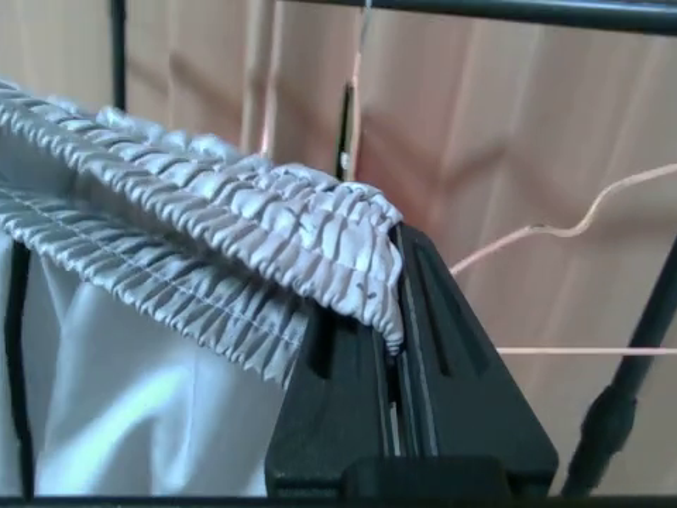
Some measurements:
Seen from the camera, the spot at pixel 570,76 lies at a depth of 48.9 cm.
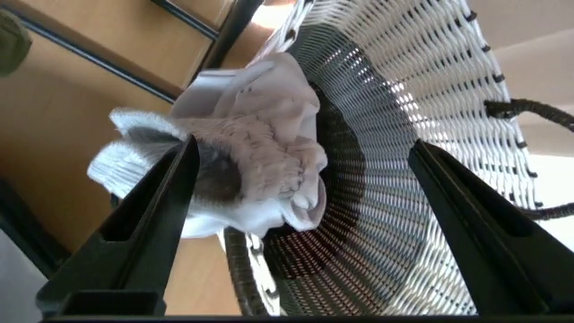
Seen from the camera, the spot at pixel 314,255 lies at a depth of 62.0 cm.
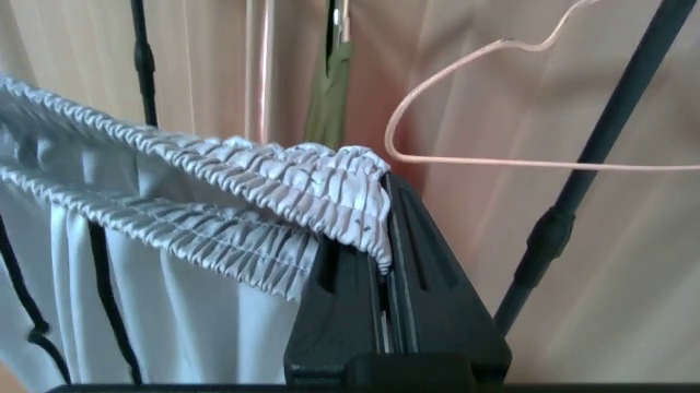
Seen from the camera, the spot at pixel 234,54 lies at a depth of 66.7 cm.
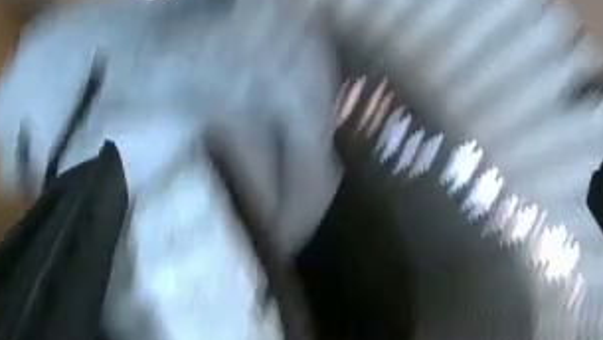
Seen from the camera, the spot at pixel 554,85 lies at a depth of 51.3 cm.
